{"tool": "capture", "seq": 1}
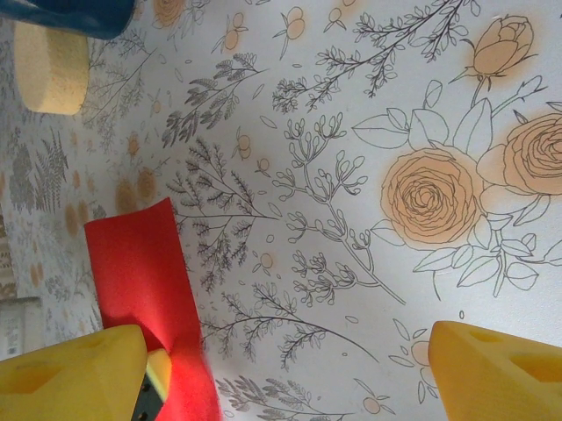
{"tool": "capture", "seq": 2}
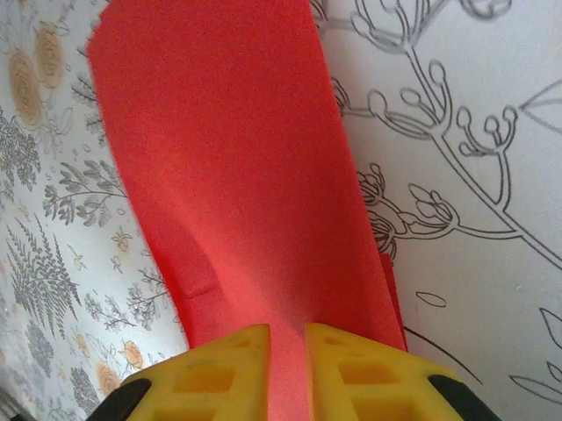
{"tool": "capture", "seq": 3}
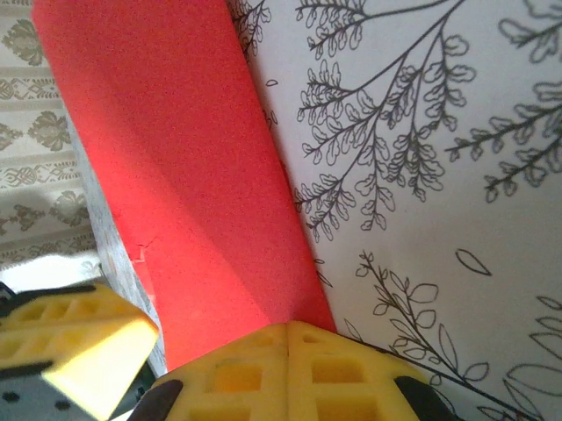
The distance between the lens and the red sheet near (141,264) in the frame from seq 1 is 26 cm.
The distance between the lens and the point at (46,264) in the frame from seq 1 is 49 cm.
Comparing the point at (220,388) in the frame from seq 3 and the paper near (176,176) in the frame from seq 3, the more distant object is the paper near (176,176) in the frame from seq 3.
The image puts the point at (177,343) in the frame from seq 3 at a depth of 14 cm.
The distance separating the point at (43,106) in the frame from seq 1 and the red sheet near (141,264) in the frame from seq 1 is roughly 20 cm.
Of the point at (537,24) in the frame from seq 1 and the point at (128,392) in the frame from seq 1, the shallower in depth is the point at (128,392) in the frame from seq 1.
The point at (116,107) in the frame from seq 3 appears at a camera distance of 11 cm.
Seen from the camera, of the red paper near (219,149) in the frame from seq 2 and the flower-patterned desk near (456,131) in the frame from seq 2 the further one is the red paper.
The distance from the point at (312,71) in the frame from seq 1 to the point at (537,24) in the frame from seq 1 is 9 cm.
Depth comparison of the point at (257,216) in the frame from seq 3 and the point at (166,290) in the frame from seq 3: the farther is the point at (166,290) in the frame from seq 3.
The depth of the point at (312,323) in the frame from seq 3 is 9 cm.
